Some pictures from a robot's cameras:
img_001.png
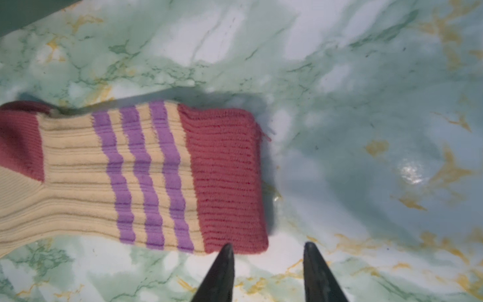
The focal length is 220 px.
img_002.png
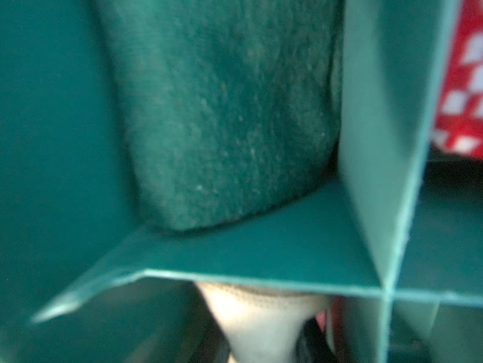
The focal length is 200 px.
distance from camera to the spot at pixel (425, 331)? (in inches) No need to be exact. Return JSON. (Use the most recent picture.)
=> {"estimate_in": 4}
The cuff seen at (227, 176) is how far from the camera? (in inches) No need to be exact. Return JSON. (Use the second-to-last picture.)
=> {"estimate_in": 5}
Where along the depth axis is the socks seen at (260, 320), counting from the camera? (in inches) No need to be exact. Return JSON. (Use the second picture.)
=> {"estimate_in": 2}
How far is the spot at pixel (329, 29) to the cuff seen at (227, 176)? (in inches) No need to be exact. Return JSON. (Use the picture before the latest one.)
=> {"estimate_in": 3}
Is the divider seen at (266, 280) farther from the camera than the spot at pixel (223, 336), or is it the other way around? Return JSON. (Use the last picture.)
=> {"estimate": "spot at pixel (223, 336)"}
